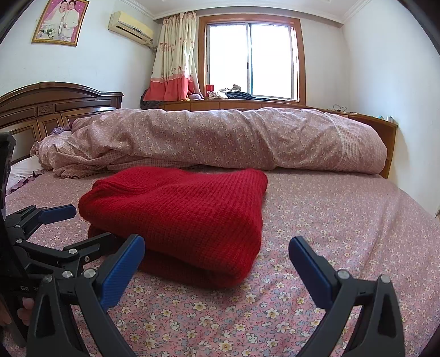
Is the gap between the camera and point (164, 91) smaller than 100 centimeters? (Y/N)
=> N.
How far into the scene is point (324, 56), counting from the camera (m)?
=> I'd say 1.791 meters.
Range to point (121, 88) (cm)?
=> Point (121, 88) sits about 173.8 centimeters away.
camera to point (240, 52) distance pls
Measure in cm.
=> That's 220.3 centimeters.
